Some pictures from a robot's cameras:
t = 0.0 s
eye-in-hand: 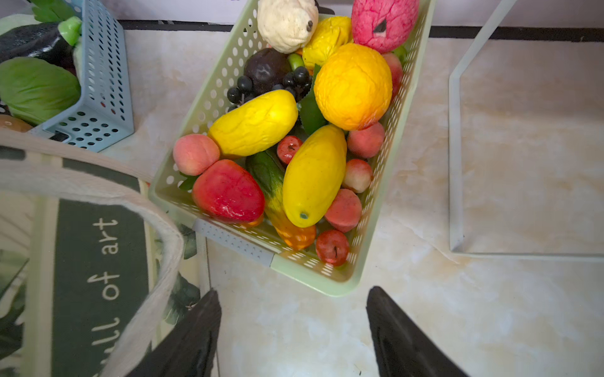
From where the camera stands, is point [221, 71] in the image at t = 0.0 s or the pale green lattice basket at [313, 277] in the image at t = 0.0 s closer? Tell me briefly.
The pale green lattice basket at [313, 277] in the image at t = 0.0 s.
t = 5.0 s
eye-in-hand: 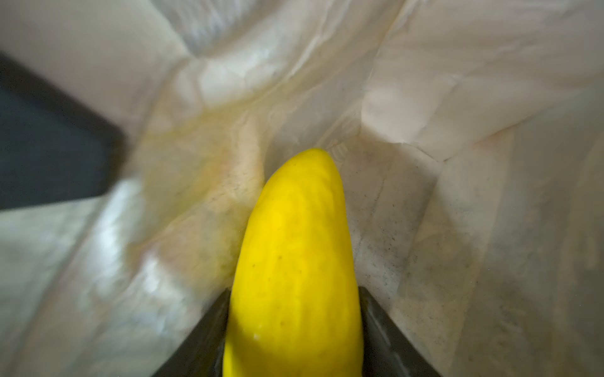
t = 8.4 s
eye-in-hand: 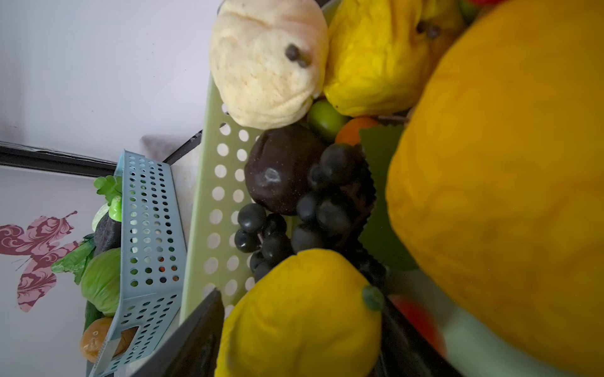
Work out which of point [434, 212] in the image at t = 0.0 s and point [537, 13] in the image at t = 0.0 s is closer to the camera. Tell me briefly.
point [434, 212] in the image at t = 0.0 s
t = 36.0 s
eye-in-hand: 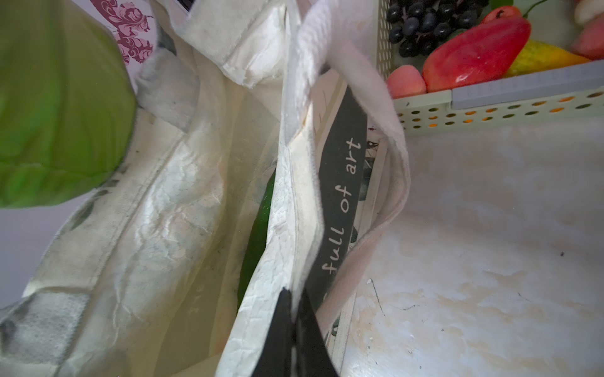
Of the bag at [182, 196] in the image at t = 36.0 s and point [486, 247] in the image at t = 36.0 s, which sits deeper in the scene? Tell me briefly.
Looks like point [486, 247] in the image at t = 36.0 s.
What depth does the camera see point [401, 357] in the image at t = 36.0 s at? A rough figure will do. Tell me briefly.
Point [401, 357] in the image at t = 36.0 s sits about 8 inches away.
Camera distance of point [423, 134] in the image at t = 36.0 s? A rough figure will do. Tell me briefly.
Maybe 10 inches.
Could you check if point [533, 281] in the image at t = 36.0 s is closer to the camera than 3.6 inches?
Nope
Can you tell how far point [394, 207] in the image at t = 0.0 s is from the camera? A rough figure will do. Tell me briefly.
9 inches from the camera.
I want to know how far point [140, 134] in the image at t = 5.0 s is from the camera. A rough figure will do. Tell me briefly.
2 inches or so.
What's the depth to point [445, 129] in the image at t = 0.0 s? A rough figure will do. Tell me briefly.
It's 10 inches away.
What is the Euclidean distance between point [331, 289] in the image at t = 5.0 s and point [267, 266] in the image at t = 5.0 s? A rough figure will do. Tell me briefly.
Just about 1 inch.
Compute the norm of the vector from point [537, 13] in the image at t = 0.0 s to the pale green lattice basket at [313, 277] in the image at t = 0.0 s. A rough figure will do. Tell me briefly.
It comes to 17 inches.
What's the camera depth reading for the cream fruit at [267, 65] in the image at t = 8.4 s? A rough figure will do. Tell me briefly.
It's about 3 inches away.
